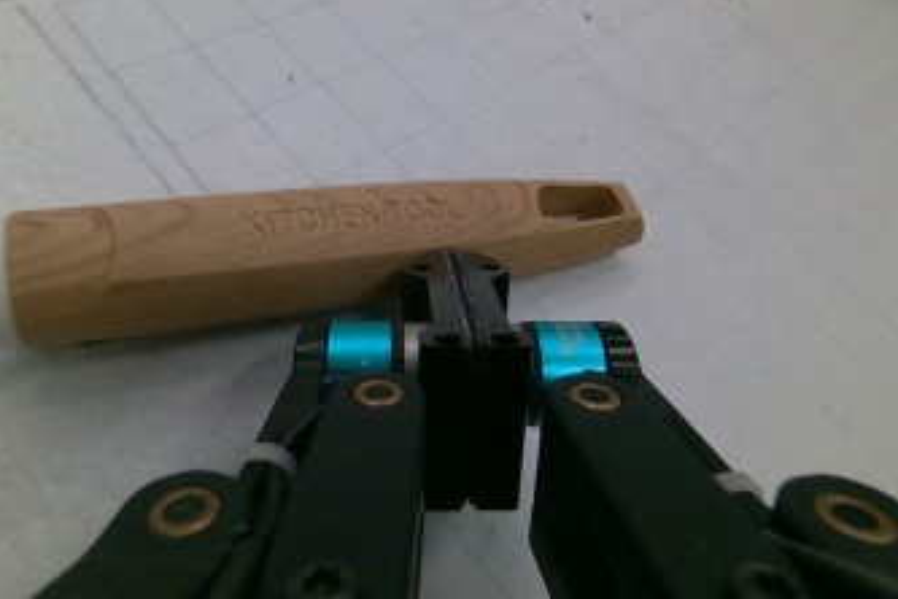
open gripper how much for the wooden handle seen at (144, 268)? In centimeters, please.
2cm

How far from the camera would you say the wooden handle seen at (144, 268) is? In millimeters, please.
88mm

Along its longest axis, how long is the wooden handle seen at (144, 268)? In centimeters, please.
12cm

